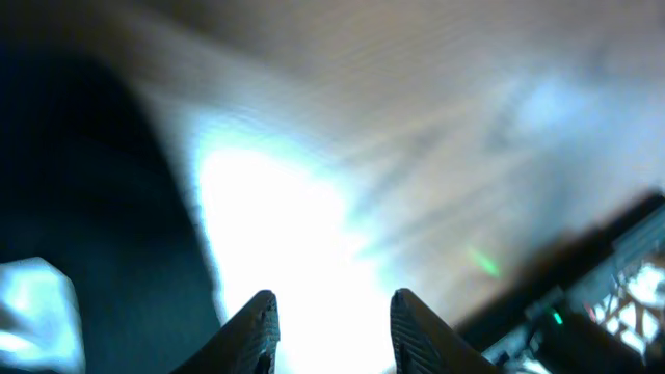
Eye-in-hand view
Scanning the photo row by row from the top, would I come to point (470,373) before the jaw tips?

No.

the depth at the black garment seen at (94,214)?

142mm.

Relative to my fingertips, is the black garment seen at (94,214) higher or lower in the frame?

Higher.

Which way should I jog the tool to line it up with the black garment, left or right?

Left.

